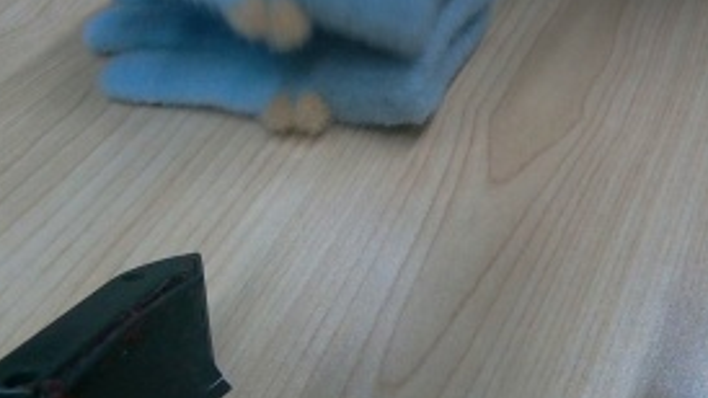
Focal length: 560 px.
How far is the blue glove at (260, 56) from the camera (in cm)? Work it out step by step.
Physical size ≈ 11.0 cm
Edge pixels: (110, 59), (469, 54)
Size in pixels = √((469 − 110)² + (59 − 54)²) = 359 px
Depth = focal length × physical size ÷ size in pixels = 560 × 11.0 ÷ 359 = 17.2 cm
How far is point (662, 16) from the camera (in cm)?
17.5
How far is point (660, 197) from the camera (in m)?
0.136
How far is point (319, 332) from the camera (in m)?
0.122
